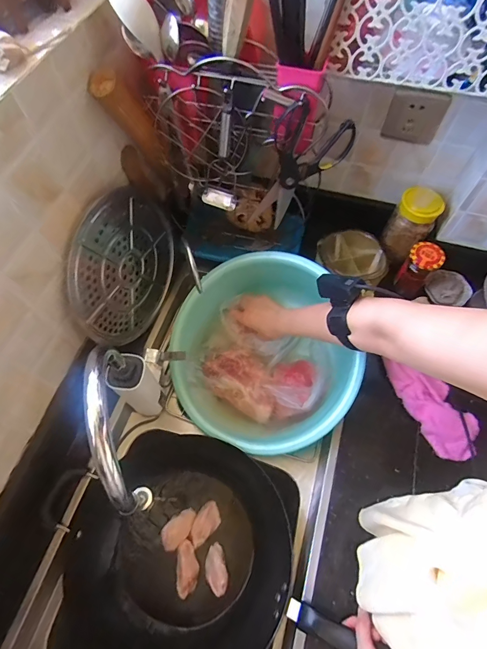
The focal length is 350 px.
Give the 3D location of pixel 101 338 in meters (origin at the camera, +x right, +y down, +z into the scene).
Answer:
(-0.244, 0.023, 0.596)

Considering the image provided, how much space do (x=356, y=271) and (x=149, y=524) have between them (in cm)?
65.1

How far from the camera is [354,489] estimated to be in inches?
23.04

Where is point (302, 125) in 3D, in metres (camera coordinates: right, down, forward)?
(0.086, -0.290, 0.509)

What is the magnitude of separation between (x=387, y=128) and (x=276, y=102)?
26.1 cm

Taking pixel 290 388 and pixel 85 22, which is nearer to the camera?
pixel 85 22

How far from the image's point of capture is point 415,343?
36.8 cm

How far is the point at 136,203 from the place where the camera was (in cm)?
60.1

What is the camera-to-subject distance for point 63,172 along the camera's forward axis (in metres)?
0.47

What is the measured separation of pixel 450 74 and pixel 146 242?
1.742ft

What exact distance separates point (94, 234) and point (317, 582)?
649 millimetres

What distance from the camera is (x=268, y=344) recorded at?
28.54 inches

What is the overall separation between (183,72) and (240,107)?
9.0 cm

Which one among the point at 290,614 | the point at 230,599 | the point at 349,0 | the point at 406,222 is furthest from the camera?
the point at 406,222

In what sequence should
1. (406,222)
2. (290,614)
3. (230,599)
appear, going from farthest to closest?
1. (406,222)
2. (230,599)
3. (290,614)

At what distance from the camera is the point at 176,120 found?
539 millimetres

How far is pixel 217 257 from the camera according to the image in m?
0.78

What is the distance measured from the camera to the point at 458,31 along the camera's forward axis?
41.6 cm

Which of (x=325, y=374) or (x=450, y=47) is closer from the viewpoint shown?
(x=450, y=47)

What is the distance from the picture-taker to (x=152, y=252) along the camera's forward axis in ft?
2.28

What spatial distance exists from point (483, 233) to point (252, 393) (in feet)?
1.83

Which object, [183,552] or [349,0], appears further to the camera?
[183,552]

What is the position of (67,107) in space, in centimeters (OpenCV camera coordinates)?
(-22.9, -28.2, 45.2)
